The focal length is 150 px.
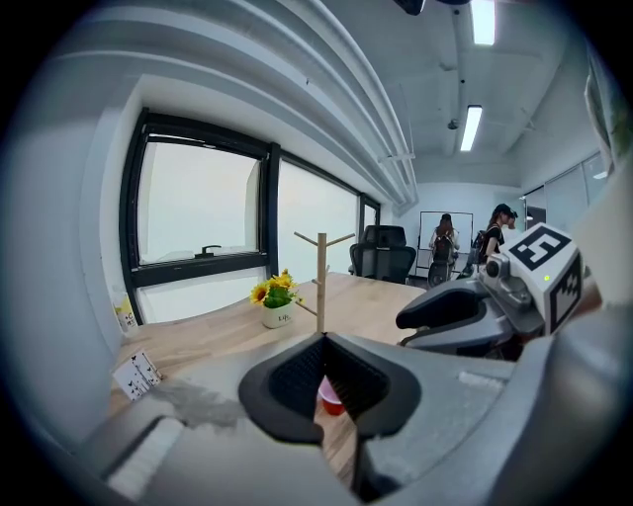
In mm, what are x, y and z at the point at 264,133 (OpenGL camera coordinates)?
(-378, 840, -831)

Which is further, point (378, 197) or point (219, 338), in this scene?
point (378, 197)

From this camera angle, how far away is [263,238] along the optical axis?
3.449ft

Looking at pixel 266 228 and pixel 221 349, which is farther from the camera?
pixel 266 228

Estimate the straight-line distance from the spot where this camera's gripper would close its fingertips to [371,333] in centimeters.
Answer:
45.6

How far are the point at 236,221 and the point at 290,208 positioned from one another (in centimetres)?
47.4

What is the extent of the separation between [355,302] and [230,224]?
91.2 centimetres

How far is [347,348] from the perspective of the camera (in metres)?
0.084

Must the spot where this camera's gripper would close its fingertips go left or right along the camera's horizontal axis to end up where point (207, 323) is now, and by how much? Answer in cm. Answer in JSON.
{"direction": "left", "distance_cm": 43.7}

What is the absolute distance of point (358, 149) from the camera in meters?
1.383

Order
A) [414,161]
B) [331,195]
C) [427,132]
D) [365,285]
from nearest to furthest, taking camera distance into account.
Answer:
[365,285] → [331,195] → [427,132] → [414,161]

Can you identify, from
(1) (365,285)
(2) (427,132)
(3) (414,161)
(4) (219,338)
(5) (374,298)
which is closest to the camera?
(4) (219,338)

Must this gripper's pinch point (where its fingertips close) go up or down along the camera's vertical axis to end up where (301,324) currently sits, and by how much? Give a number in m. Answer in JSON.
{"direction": "down", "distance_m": 0.208}

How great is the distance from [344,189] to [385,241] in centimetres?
118.1

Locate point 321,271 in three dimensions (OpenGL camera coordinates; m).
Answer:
(0.006, -0.039, -0.354)

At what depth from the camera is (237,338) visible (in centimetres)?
41.7

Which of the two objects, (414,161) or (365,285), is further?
(414,161)

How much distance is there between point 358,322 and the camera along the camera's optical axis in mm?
543

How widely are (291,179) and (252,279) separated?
89.9cm

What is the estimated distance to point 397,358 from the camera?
6.3 cm

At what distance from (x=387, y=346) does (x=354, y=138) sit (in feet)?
5.439

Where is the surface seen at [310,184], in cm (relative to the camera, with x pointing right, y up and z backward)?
(-9.3, 71.0, -140.8)

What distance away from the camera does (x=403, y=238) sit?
3.397 feet

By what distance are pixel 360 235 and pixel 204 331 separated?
89.09 inches

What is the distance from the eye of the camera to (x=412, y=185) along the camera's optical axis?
221.1 centimetres

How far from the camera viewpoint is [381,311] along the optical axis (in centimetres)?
61.9

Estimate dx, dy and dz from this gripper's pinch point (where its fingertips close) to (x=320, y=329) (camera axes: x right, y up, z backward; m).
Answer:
(-0.004, -0.149, -0.271)
